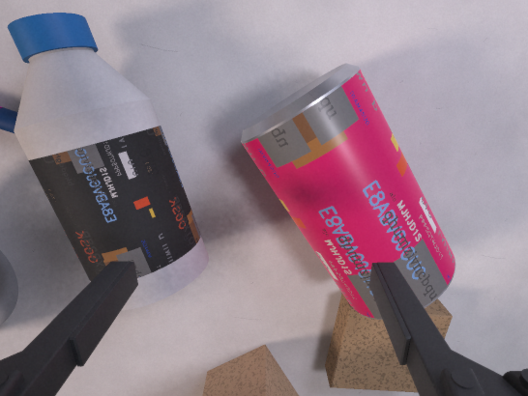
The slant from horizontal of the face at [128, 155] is 41 deg.
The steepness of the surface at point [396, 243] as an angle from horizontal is 8 deg.
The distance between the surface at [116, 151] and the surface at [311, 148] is 3.3 in.
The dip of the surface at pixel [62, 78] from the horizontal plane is 36 deg.
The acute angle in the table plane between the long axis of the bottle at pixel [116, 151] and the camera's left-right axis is 75 deg.
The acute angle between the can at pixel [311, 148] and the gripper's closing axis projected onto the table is 57 deg.
